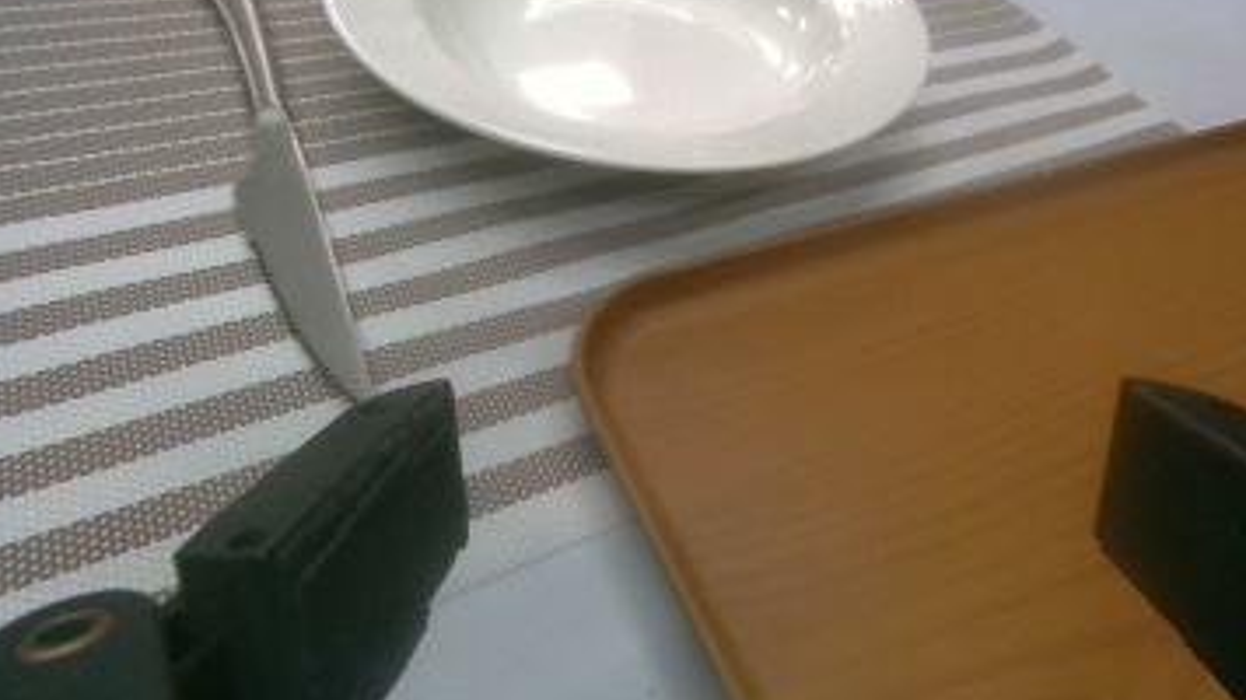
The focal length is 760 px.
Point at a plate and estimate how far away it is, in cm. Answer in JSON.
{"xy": [666, 61], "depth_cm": 29.3}
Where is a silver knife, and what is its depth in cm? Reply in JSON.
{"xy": [281, 218], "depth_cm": 21.6}
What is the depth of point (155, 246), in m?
0.206
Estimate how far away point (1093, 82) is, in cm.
34.7
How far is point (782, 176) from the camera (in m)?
0.267
